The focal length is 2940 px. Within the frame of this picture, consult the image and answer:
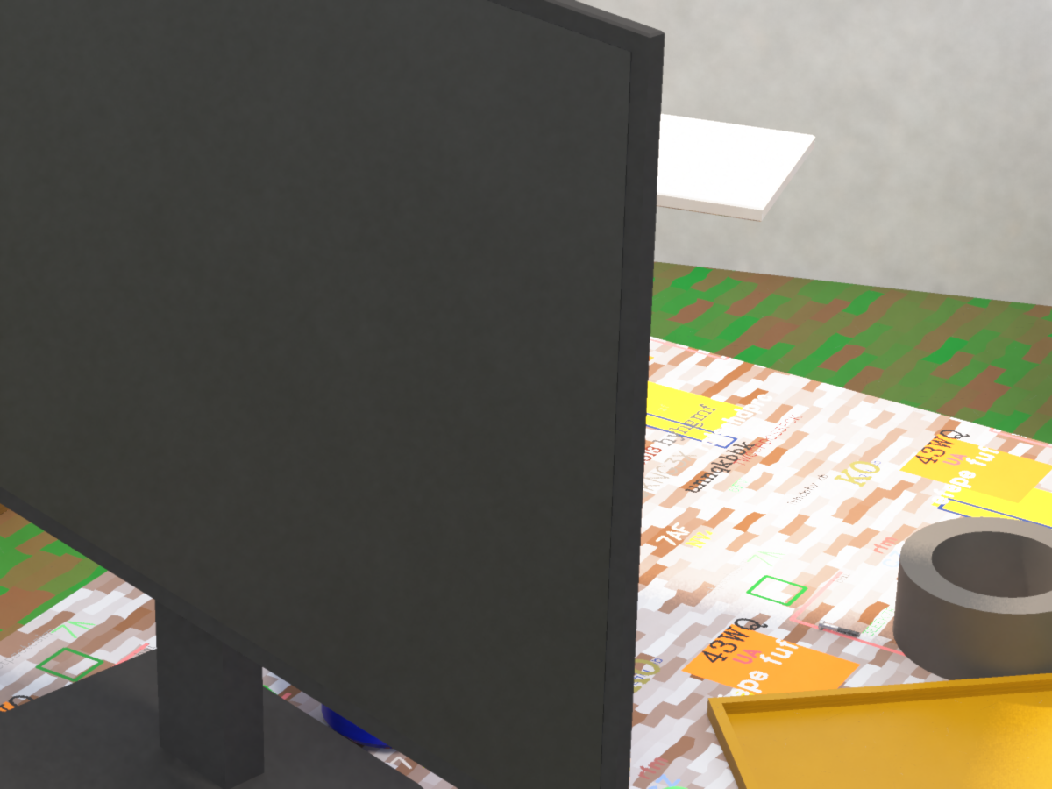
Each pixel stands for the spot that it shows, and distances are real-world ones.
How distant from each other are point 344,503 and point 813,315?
283.7cm

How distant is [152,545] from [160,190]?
195mm

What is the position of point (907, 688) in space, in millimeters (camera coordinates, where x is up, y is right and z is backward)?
(-159, 207, -1589)

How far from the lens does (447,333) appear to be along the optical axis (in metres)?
1.229

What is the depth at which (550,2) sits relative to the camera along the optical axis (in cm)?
112.4

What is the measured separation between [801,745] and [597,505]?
1.325 ft

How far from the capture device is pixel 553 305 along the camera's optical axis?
117.4 cm

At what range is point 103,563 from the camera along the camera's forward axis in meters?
1.490

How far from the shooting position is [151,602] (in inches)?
65.89

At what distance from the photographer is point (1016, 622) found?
159.2 centimetres

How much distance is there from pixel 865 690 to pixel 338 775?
29.4 centimetres

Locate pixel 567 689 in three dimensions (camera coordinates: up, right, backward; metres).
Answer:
(-0.124, 0.018, -1.239)

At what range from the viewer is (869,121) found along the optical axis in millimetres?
4102

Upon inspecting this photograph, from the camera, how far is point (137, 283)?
4.568ft

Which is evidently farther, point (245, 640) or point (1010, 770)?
point (1010, 770)

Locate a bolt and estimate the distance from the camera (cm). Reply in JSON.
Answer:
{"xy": [837, 629], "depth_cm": 165.9}

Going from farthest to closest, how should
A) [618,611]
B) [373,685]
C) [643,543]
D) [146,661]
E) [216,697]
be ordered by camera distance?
[643,543]
[146,661]
[216,697]
[373,685]
[618,611]

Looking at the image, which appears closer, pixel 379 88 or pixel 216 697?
pixel 379 88
